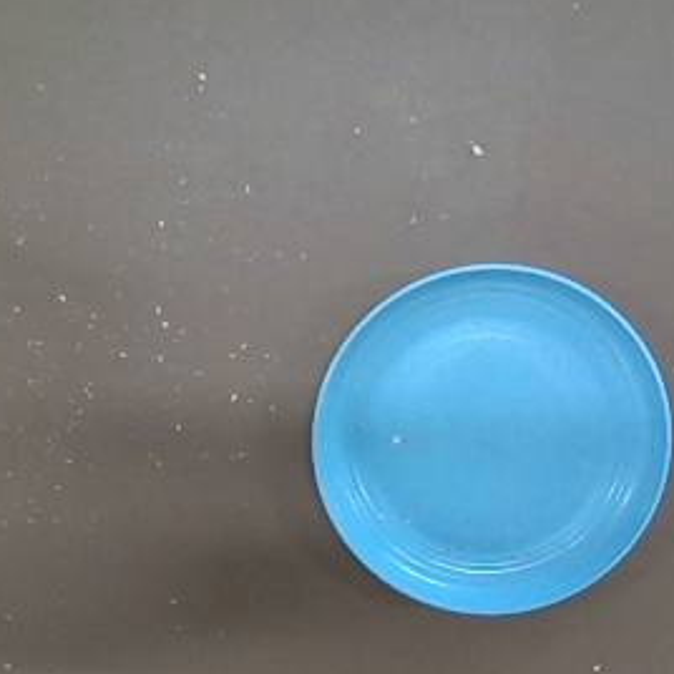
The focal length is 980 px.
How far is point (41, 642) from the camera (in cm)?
58.1
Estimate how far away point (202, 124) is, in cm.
53.4
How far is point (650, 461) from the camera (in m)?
0.545
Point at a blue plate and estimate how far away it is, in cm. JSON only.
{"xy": [491, 438], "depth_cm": 55.6}
